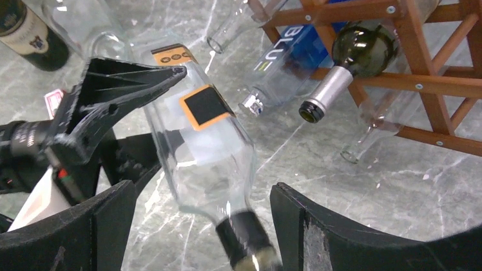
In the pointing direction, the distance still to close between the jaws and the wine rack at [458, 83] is 0.159 metres.
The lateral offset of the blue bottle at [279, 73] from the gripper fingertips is 0.098 metres right.
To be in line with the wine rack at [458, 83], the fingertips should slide 0.258 metres right.
